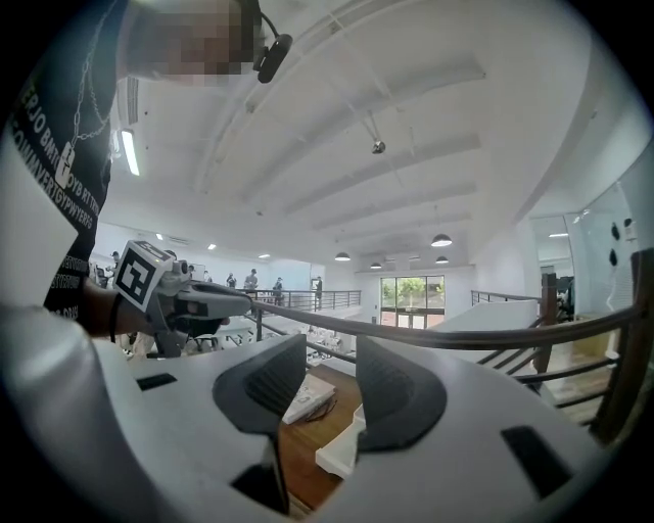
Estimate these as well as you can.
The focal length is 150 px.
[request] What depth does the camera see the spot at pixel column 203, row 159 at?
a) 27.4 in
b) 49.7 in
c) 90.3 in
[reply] c
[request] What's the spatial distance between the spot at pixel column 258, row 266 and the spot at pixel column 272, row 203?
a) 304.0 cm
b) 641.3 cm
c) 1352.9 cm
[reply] a
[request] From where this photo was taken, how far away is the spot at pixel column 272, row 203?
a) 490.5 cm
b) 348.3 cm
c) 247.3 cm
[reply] a
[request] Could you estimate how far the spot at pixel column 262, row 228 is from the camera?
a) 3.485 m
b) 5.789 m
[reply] b
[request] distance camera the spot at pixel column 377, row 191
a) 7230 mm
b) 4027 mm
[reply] b
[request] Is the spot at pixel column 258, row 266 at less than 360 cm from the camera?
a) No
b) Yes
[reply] a
